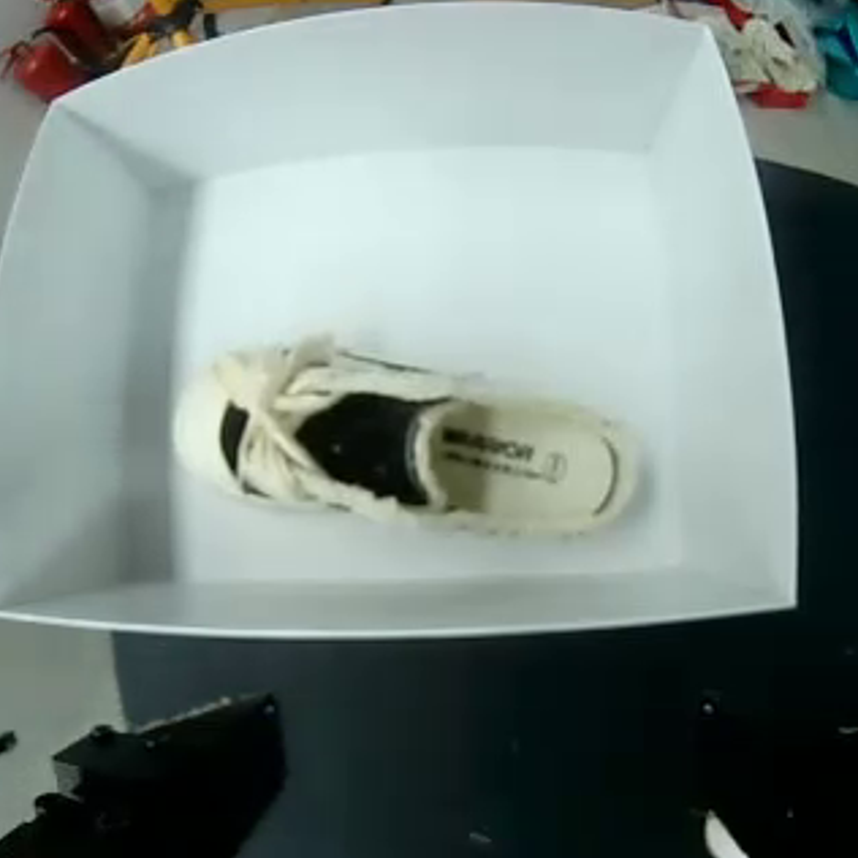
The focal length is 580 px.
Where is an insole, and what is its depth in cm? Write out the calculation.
Location: (509, 462)
Edges: (520, 516), (527, 410)
Size in the image = √((527 − 520)² + (516 − 410)²) = 106 px
Physical size ≈ 5.9 cm
Depth = focal length × physical size ÷ size in the image = 580 × 5.9 ÷ 106 = 32.3 cm
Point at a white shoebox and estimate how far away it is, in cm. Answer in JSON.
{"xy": [498, 191], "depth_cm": 33.8}
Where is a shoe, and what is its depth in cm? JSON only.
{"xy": [316, 424], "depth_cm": 27.6}
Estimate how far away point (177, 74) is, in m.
0.220
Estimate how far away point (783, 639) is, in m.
0.346
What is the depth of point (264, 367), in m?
0.261
